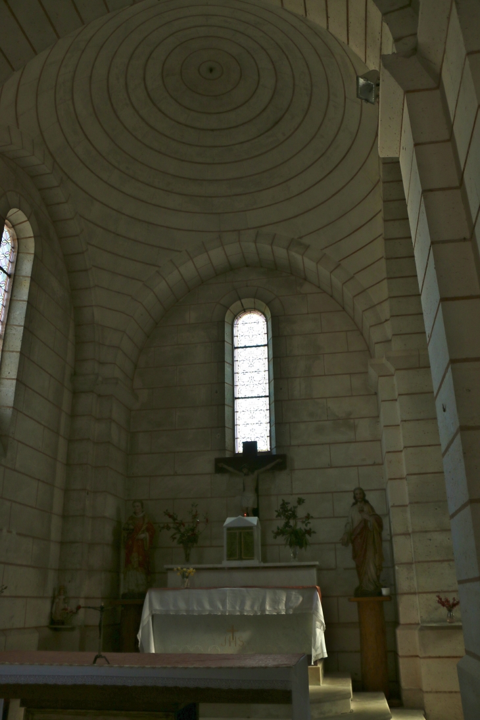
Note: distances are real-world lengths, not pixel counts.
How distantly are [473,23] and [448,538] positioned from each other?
607 cm

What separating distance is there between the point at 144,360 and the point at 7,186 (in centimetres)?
386

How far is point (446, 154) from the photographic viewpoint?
13.2 ft

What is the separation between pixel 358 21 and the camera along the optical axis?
5277 millimetres

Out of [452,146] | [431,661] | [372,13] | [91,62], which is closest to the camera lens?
[452,146]

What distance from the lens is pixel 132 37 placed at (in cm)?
881

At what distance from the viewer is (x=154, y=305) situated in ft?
34.7

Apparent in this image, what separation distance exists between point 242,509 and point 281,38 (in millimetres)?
7145

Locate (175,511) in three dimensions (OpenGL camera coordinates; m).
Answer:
(-1.05, -2.48, -9.82)

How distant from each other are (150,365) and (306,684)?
806 centimetres

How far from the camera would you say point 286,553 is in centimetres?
926

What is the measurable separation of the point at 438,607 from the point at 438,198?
5.58 m

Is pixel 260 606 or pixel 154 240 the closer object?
pixel 260 606

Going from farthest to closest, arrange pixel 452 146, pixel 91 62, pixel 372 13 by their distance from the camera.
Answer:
pixel 91 62, pixel 372 13, pixel 452 146

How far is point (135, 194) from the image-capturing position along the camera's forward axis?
992 centimetres

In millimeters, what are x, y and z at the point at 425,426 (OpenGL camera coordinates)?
(2506, -899, -8117)

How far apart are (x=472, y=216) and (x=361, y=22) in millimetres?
2592

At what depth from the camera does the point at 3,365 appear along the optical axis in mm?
8203

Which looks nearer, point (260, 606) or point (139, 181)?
point (260, 606)

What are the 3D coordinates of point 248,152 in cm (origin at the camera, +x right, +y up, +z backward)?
(14, 346, -1002)

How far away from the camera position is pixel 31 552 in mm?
8133

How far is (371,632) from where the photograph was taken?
789 cm

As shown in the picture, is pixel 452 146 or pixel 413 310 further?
pixel 413 310
